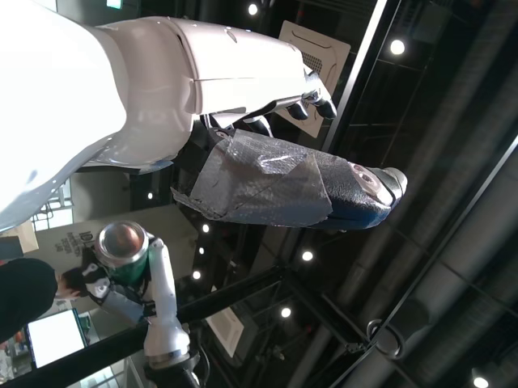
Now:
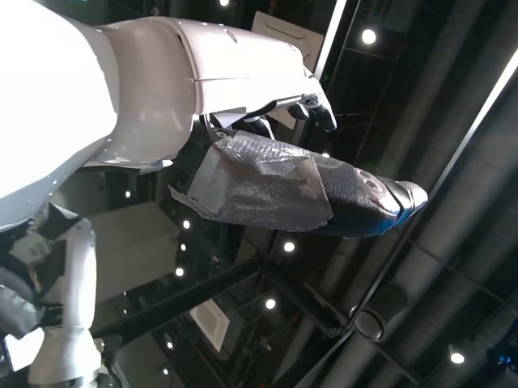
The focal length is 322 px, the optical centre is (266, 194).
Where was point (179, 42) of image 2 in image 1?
moved
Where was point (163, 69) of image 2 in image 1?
moved
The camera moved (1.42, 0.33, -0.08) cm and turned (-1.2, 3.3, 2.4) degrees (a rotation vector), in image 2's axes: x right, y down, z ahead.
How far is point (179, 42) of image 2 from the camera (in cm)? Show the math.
Same point in image 1: it moved, so can't triangulate
Estimated depth ≈ 13.8 cm
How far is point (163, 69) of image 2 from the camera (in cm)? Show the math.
Same point in image 1: it moved, so can't triangulate
Estimated depth ≈ 13.5 cm
